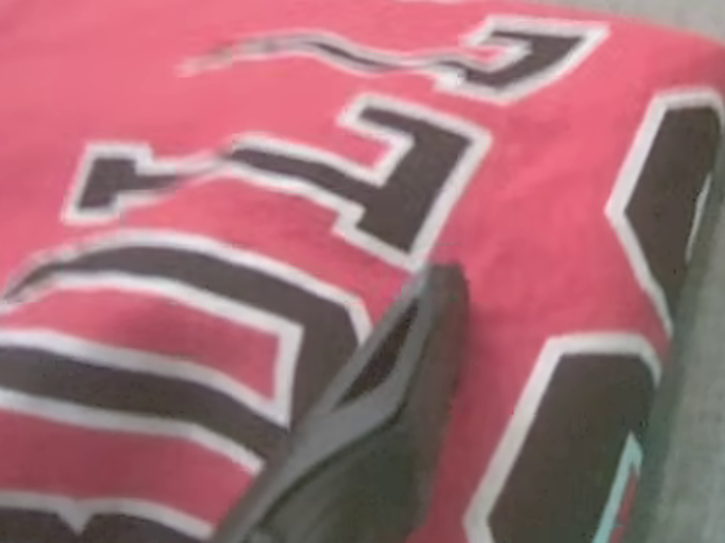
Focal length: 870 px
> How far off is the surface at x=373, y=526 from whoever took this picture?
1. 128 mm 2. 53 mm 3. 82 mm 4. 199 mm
3
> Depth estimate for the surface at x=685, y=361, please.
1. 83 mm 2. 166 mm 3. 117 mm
3
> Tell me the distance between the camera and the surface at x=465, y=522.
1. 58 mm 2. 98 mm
2
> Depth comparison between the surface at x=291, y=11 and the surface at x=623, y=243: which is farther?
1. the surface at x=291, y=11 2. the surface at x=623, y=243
1
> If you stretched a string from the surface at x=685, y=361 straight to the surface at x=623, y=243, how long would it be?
22 mm
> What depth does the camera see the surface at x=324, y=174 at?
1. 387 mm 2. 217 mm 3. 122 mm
3
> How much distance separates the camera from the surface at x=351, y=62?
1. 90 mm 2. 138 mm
2
